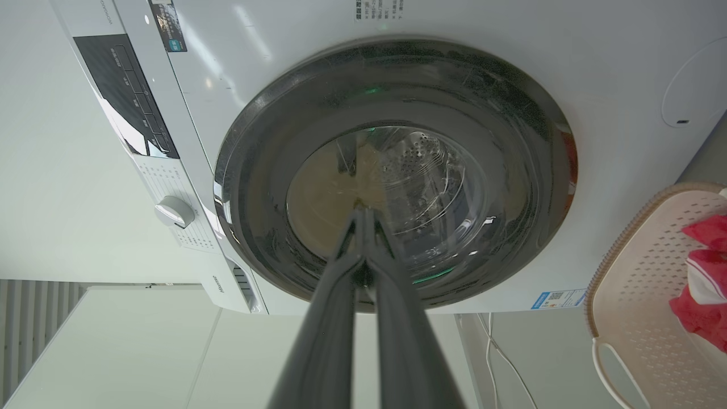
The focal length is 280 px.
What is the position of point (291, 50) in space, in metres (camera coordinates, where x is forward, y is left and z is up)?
(0.308, 0.077, 0.166)

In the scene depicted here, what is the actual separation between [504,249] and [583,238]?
0.175m

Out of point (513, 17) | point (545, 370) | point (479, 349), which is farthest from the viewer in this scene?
point (479, 349)

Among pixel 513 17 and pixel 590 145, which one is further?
pixel 590 145

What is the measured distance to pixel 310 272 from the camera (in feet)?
1.657

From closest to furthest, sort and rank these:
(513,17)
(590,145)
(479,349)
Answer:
(513,17)
(590,145)
(479,349)

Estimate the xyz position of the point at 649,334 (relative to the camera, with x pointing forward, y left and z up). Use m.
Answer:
(0.441, -0.483, -0.223)

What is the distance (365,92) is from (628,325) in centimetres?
57.9

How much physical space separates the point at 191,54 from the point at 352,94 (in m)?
0.196

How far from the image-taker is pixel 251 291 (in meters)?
0.566

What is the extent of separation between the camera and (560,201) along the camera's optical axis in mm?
382

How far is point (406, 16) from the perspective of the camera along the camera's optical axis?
28.8cm

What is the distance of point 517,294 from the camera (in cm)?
58.6

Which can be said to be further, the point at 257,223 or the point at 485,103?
the point at 257,223

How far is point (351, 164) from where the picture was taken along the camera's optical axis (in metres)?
0.423

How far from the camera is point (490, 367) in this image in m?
1.186

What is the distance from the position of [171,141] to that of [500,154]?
44.0cm

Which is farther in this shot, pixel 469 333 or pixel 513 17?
pixel 469 333

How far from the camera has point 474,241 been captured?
18.46 inches

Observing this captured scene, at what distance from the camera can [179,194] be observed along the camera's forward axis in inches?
17.32

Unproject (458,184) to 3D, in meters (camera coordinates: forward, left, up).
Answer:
(0.432, -0.149, 0.025)

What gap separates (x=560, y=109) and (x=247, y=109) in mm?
367
